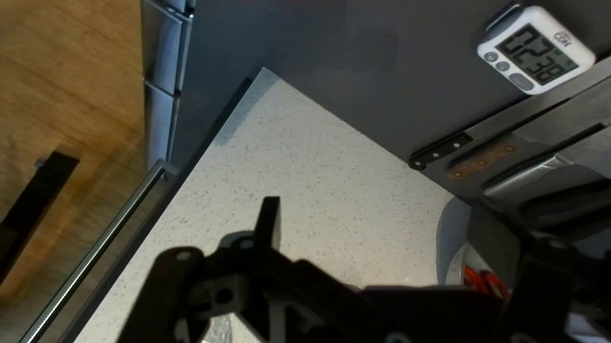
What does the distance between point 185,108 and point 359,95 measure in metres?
0.404

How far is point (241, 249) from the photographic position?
0.366 ft

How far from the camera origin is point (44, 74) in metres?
1.198

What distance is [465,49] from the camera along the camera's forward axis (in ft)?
1.177

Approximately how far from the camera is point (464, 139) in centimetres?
44.3

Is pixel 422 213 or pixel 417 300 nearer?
pixel 417 300

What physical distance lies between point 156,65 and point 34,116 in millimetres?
791

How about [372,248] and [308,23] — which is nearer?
[308,23]

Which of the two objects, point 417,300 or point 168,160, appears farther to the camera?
point 168,160

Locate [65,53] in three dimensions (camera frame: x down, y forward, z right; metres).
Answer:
(-0.426, 1.245, -0.862)

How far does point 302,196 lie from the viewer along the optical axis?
1.513 ft

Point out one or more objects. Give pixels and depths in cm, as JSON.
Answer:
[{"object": "dark panel", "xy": [310, 43], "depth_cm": 43.5}]

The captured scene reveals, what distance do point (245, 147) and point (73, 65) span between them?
1148 mm

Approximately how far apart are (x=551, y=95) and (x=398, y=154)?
0.222 m

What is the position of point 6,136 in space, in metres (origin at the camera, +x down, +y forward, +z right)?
(-0.115, 1.101, -0.944)

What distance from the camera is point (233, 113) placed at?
46.1cm

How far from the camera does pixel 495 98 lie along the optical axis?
1.280 ft

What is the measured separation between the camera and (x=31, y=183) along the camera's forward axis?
104.0 cm
